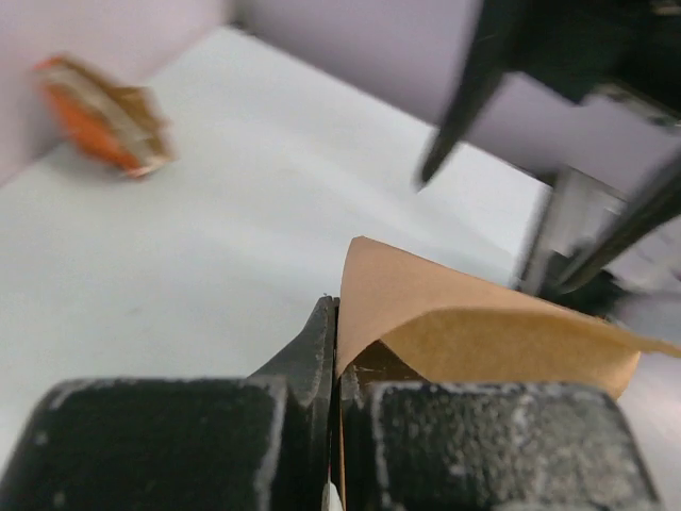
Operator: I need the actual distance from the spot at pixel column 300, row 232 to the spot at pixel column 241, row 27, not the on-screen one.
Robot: I'd say 54.6 centimetres.
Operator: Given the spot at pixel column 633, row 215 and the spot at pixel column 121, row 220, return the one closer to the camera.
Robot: The spot at pixel column 633, row 215, I think.
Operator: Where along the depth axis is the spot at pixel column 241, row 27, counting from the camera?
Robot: 87.6 centimetres or so.
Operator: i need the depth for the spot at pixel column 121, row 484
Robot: Close to 3.0 centimetres.
